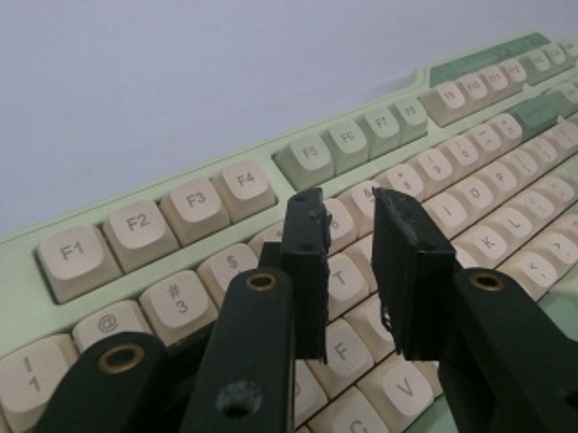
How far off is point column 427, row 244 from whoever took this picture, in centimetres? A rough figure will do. 7 centimetres
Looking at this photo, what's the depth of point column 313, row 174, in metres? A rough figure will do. 0.15 metres
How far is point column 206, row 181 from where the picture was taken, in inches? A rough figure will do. 5 inches
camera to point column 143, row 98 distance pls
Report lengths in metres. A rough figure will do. 0.20 metres
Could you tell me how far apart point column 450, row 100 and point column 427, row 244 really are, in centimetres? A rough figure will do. 13 centimetres
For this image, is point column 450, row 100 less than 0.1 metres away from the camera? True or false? false
